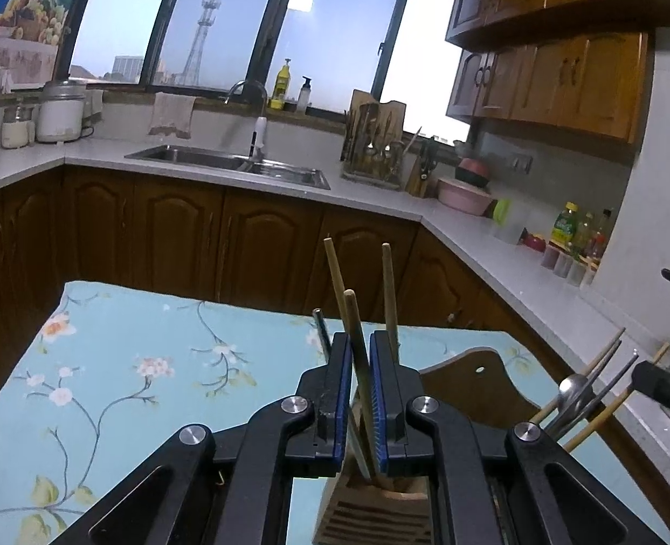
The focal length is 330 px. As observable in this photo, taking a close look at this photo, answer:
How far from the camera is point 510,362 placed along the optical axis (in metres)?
0.501

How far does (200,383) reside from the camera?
1.109 ft

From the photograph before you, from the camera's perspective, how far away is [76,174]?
94.1cm

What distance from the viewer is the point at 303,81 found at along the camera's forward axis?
1.508m

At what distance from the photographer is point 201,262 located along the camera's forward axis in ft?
3.839

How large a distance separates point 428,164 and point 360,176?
325 mm

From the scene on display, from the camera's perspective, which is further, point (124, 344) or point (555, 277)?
point (555, 277)

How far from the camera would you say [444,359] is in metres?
0.474

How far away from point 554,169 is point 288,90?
134.3 centimetres

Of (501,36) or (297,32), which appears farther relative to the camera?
(297,32)

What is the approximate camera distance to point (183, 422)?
0.933 feet

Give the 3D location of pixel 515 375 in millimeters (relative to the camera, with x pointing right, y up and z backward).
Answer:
(290, -171, -468)

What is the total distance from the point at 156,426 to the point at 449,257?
902 millimetres

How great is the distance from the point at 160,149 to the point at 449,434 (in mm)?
1566

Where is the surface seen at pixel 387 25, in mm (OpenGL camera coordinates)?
(272, 1384, -1478)

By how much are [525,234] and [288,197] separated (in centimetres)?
97.0

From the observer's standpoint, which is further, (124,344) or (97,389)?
(124,344)

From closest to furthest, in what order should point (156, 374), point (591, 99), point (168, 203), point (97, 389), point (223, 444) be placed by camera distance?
1. point (223, 444)
2. point (97, 389)
3. point (156, 374)
4. point (591, 99)
5. point (168, 203)

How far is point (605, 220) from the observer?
2.834 ft

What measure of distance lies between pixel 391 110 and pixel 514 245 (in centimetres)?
81.8

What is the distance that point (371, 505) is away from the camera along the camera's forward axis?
16.2 cm

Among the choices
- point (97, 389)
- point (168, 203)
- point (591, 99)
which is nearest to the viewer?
point (97, 389)

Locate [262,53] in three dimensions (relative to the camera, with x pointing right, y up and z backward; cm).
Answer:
(-40.6, 114.9, -146.0)
